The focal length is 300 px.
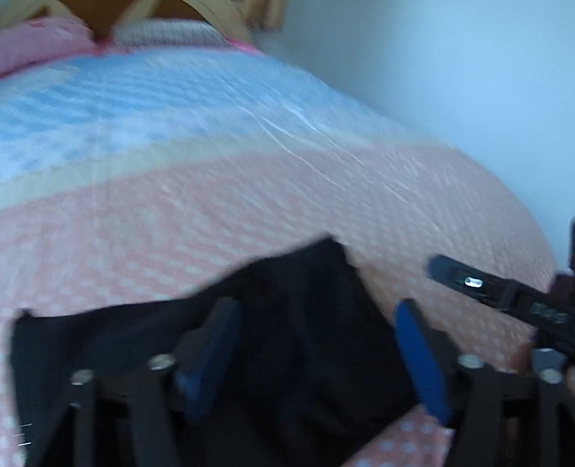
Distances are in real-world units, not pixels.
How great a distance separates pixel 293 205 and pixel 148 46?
1.291 m

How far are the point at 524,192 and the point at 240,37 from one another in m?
1.870

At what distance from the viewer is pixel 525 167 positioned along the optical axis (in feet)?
3.422

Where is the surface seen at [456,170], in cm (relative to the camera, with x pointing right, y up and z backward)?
(38.6, 14.5, -58.6)

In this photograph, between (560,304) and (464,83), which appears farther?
(464,83)

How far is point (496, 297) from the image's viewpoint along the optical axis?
0.136 m

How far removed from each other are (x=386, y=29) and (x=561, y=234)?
1.585 m

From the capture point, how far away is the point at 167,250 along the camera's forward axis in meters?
0.277

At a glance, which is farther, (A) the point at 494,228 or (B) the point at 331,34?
(B) the point at 331,34

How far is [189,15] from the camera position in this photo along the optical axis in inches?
51.93

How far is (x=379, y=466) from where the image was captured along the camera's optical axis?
0.160 meters

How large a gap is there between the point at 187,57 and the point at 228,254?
103.4cm

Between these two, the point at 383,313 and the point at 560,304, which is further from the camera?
the point at 383,313

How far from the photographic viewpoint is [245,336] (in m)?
0.209

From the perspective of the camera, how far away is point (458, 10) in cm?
105.9

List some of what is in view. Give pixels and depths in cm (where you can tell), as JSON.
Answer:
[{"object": "black pants", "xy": [286, 332], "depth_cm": 22.0}, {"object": "bed", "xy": [179, 198], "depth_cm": 34.0}, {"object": "pale wall", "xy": [468, 19], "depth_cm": 103.8}, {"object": "pink pillow", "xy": [35, 43]}]

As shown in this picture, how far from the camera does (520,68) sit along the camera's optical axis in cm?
91.4

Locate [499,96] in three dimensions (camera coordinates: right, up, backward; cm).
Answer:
(103.6, 68.5, -106.4)
